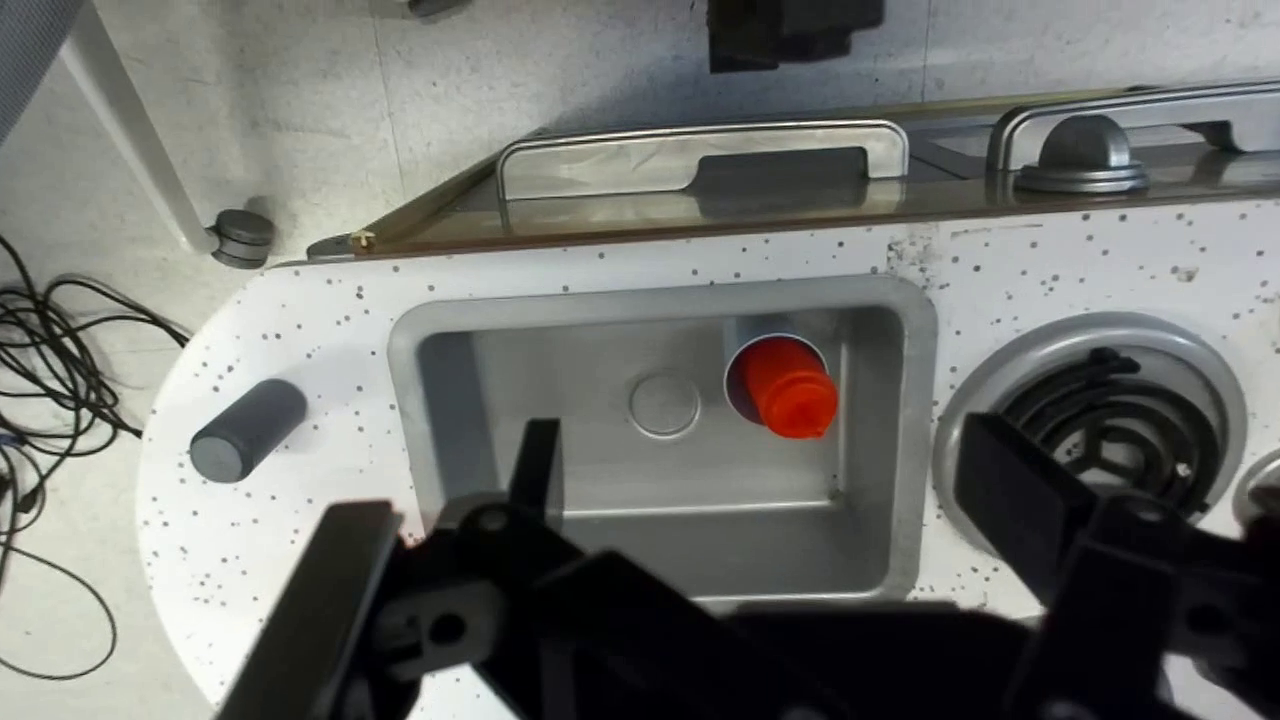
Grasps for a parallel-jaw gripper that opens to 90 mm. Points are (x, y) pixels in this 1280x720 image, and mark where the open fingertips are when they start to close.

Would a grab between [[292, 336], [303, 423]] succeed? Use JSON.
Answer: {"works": false, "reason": "finger_hits_object"}

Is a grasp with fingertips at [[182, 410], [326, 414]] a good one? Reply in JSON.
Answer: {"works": true}

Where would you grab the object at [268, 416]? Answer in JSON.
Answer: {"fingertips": [[217, 384], [297, 464]]}

